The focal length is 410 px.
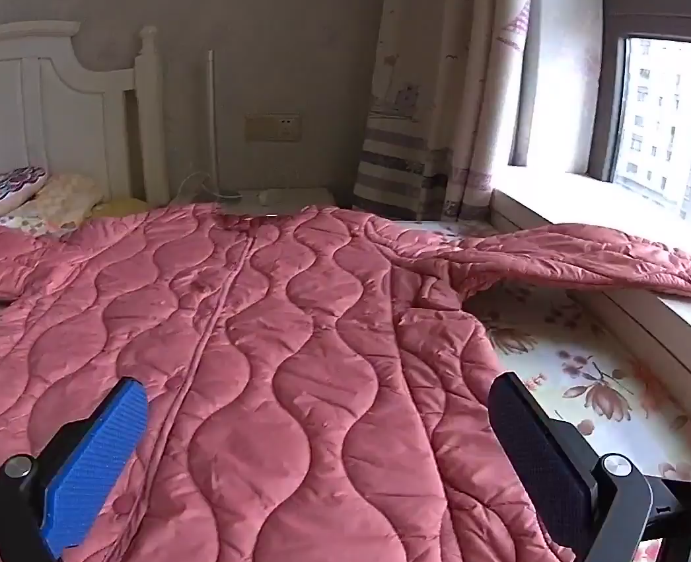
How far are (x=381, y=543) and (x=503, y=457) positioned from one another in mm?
105

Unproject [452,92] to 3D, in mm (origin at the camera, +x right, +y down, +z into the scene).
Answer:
(228, -389, 770)

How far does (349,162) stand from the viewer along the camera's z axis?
135.0 cm

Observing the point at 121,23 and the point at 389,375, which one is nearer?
the point at 389,375

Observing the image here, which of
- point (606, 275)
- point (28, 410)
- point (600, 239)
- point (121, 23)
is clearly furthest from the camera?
point (121, 23)

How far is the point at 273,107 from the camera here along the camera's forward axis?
1.217 metres

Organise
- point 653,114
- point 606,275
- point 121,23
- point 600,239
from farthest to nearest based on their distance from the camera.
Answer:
point 121,23 → point 653,114 → point 600,239 → point 606,275

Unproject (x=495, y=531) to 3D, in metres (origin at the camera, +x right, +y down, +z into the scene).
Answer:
(0.089, 0.146, 0.194)

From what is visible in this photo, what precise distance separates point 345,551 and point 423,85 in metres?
0.990

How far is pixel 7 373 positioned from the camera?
26.3 centimetres

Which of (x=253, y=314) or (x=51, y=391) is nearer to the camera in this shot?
(x=51, y=391)

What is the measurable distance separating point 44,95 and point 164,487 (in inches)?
55.43

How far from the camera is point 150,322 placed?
359mm

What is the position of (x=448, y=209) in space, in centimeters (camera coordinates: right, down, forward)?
(19.0, -12.9, 72.9)

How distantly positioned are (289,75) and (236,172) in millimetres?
368

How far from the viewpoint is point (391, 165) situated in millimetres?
1032

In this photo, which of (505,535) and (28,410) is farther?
(28,410)

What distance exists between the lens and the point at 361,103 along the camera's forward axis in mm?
1258

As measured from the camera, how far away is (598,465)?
0.216ft

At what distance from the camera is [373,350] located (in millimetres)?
345

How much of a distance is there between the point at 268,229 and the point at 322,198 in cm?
71.6

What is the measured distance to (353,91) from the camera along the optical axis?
123.4 cm

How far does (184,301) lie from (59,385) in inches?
6.28
